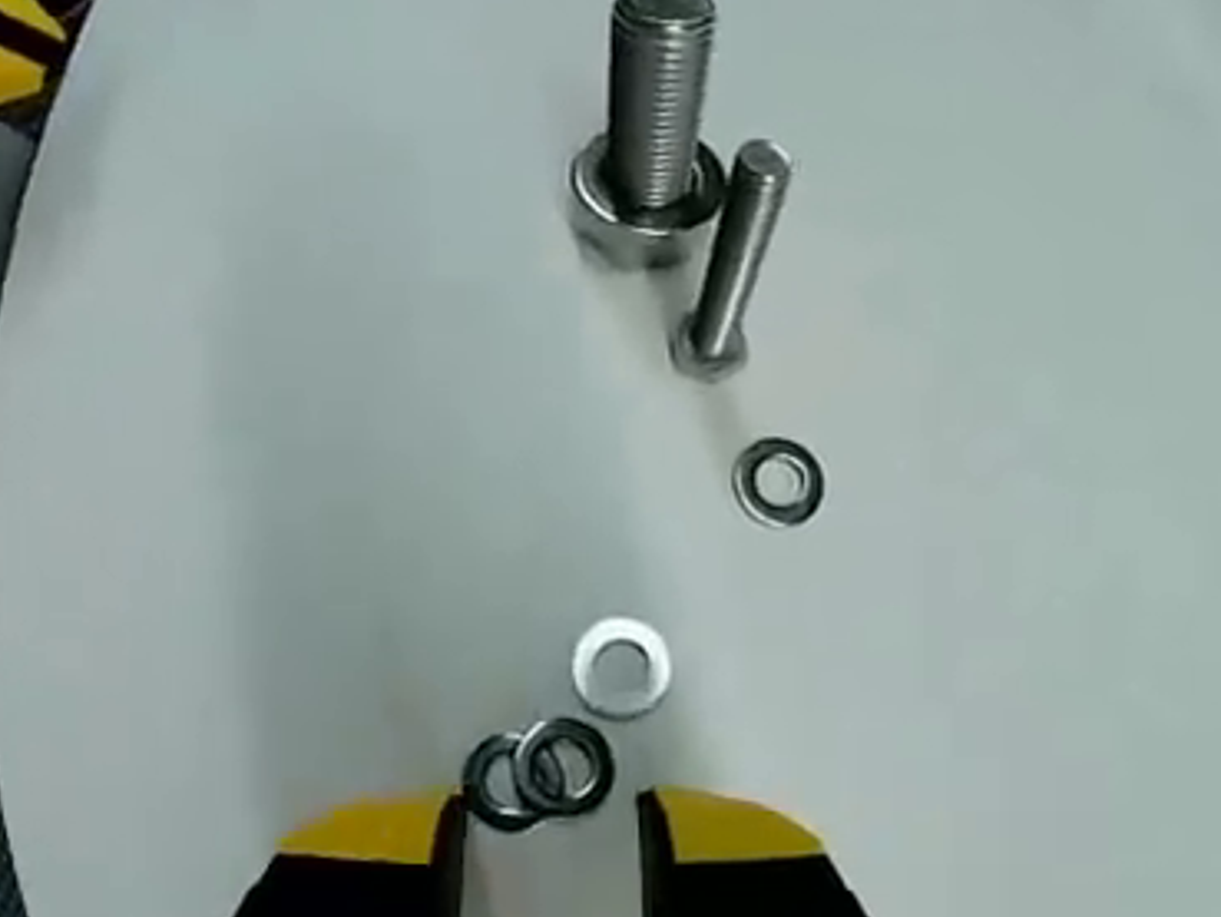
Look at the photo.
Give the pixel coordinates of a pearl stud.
Not visible

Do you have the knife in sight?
No

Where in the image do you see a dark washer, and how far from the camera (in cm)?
<779, 484>, 14.0 cm

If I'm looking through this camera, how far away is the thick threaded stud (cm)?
11.7 cm

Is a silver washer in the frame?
Yes

